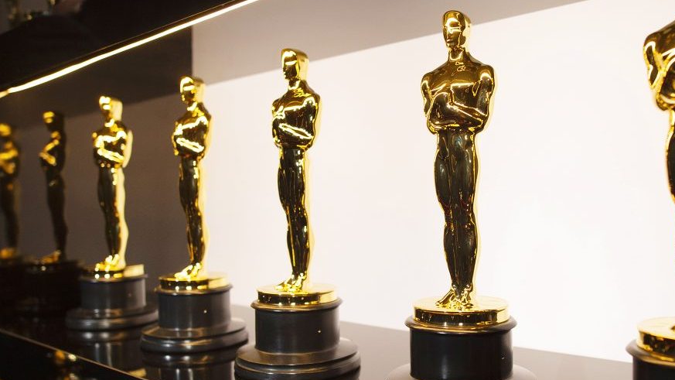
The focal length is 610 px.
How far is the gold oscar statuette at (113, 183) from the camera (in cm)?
92.5
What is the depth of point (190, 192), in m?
0.802
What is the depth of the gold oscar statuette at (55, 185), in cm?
104.2
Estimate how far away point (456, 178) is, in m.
0.566
